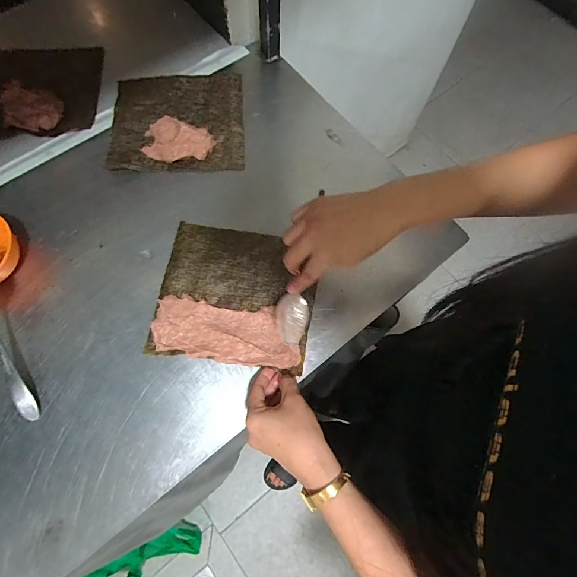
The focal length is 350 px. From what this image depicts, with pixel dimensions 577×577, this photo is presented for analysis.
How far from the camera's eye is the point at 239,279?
46.7 centimetres

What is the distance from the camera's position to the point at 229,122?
54.7 cm

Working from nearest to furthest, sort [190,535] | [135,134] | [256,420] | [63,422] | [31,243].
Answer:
1. [256,420]
2. [63,422]
3. [31,243]
4. [135,134]
5. [190,535]

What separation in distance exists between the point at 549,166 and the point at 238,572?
1.25 meters

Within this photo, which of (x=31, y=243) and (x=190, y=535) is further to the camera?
(x=190, y=535)

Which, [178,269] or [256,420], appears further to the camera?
[178,269]

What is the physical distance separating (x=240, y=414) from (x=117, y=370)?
0.16 metres

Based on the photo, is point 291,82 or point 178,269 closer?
point 178,269

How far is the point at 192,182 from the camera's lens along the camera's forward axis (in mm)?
518

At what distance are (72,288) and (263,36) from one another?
500 mm

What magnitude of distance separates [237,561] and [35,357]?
96.8cm

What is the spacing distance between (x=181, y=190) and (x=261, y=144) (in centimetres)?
14.2

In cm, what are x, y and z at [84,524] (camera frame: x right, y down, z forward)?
(-21.7, 25.1, 37.1)

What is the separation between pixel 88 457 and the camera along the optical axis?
1.292 feet

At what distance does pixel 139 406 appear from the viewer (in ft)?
1.35

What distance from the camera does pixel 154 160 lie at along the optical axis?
1.714 feet

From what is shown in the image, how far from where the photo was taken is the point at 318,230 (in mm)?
333

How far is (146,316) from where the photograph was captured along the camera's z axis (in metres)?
0.45

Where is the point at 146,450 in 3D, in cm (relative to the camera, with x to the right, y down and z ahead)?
(-16.2, 18.6, 39.9)

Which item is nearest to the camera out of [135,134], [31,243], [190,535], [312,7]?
[31,243]

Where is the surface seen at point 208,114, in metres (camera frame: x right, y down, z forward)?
(-0.128, -0.277, 0.554)

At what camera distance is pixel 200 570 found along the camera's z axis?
1.03 metres

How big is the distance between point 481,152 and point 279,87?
4.150 feet
